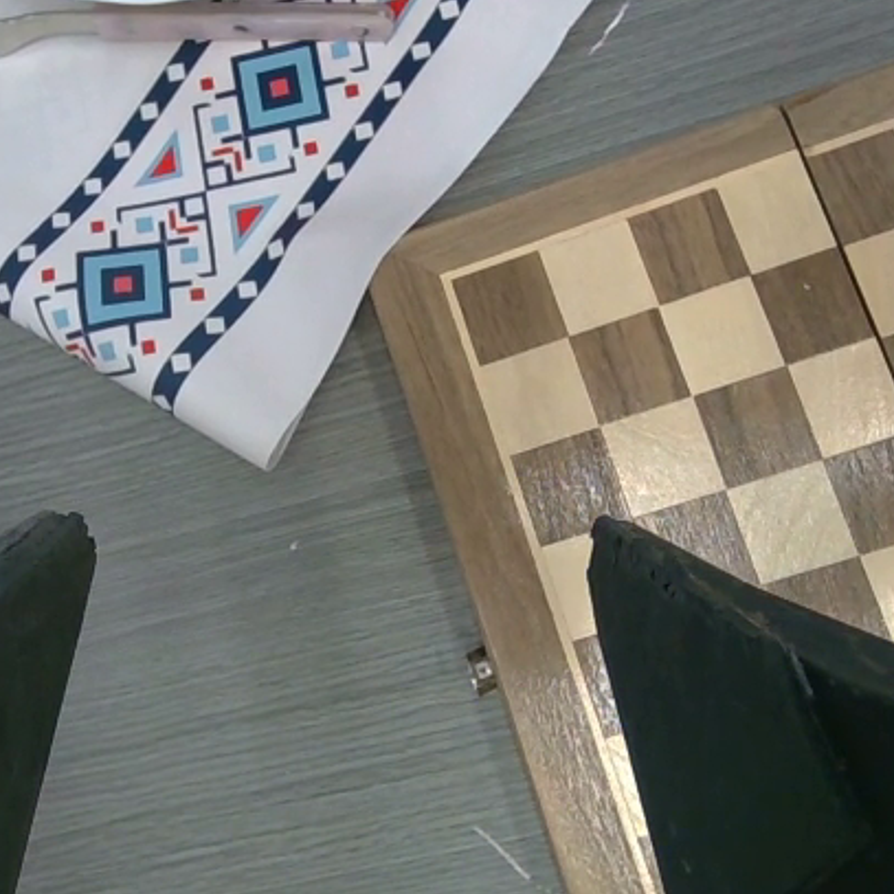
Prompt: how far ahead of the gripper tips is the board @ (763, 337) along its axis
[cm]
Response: Around 10.9 centimeters forward.

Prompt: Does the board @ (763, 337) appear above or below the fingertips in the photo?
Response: In the photo, the board @ (763, 337) is above the fingertips.

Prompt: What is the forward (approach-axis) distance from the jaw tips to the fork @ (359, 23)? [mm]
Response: Still 235 millimeters.

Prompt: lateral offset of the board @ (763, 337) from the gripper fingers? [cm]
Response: About 13.0 centimeters to the right.

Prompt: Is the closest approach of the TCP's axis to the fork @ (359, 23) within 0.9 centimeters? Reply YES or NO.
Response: NO

